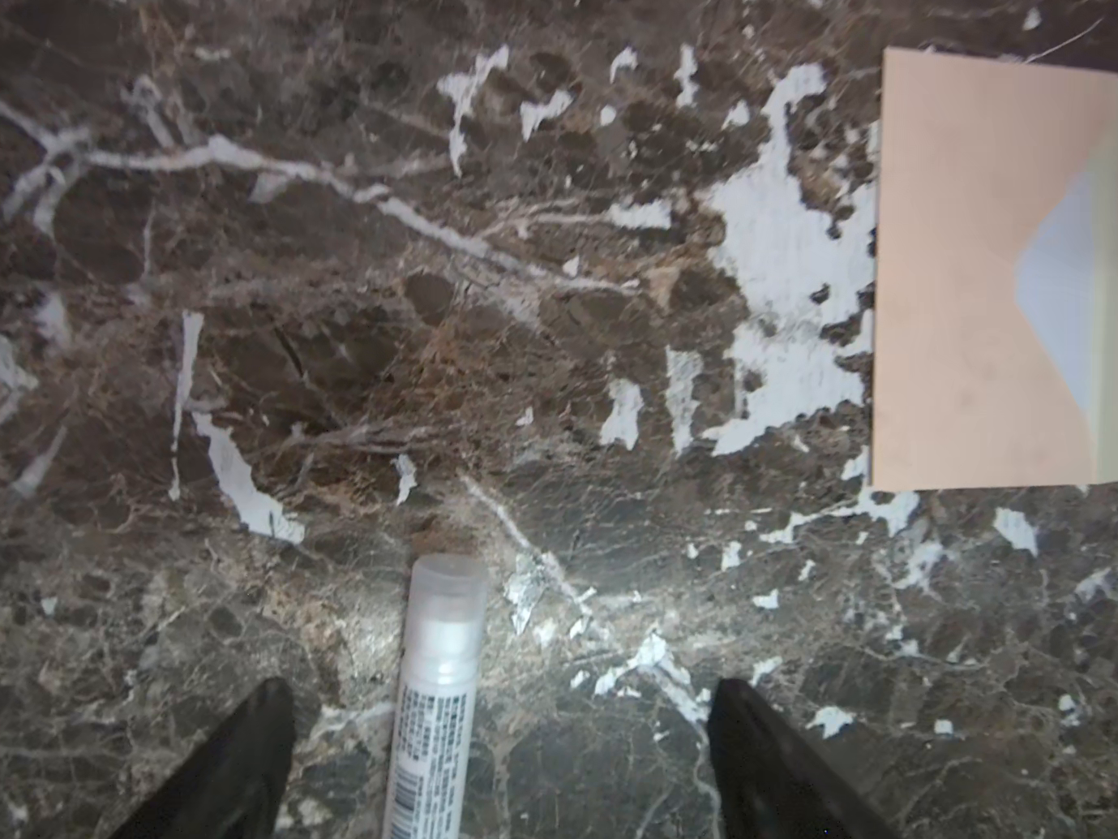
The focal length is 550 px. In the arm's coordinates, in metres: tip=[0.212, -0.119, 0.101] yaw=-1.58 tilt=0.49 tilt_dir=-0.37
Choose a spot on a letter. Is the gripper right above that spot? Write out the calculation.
Letter: at (1058, 293)
Spot straight below the gripper: (450, 575)
Error right in the image ≈ 0.256 m
Error up in the image ≈ 0.090 m
Image right, in the arm's axes = (cos(yaw), sin(yaw)) = (cos(-1.58), sin(-1.58)) = (-0.009, -1.000)
Image up, in the arm's axes = (-sin(yaw), cos(yaw)) = (1.000, -0.009)
Move = error right · image right + error up · image up = 0.256 · (-0.009, -1.000) + 0.090 · (1.000, -0.009) = (0.088, -0.257) m
New position = tip + move = (0.212, -0.119) + (0.088, -0.257) = (0.300, -0.376) m
Distance to move = √(0.088² + (-0.257)²) = 0.272 m
Lined up (within 0.02 m)? 0.272 ≥ 0.02, so no
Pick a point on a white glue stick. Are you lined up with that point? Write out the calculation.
White glue stick: at (433, 713)
Spot straight below the gripper: (450, 575)
Error right in the image ≈ -0.005 m
Error up in the image ≈ -0.038 m
Image right, in the arm's axes = (cos(yaw), sin(yaw)) = (cos(-1.58), sin(-1.58)) = (-0.009, -1.000)
Image up, in the arm's axes = (-sin(yaw), cos(yaw)) = (1.000, -0.009)
Move = error right · image right + error up · image up = -0.005 · (-0.009, -1.000) + (-0.038) · (1.000, -0.009) = (-0.038, 0.005) m
New position = tip + move = (0.212, -0.119) + (-0.038, 0.005) = (0.174, -0.114) m
Distance to move = √((-0.038)² + 0.005²) = 0.038 m
Lined up (within 0.02 m)? 0.038 ≥ 0.02, so no
